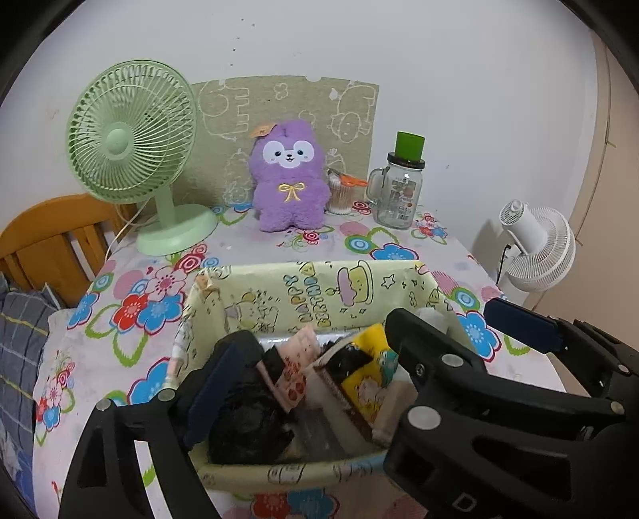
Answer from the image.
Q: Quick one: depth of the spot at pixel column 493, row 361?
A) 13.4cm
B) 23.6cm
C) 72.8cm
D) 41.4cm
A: B
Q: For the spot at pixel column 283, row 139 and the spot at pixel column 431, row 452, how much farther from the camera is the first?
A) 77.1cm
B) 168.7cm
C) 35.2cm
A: C
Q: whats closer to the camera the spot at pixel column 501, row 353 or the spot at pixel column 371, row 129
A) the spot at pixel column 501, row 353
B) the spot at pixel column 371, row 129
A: A
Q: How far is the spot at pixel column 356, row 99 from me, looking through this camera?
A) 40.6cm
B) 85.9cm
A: A
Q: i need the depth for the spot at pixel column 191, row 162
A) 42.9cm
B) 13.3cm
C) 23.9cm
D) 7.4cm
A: A
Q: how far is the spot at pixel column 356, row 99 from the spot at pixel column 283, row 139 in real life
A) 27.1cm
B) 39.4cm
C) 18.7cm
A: C
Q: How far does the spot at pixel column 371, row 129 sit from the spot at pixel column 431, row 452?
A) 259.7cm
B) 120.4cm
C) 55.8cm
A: C
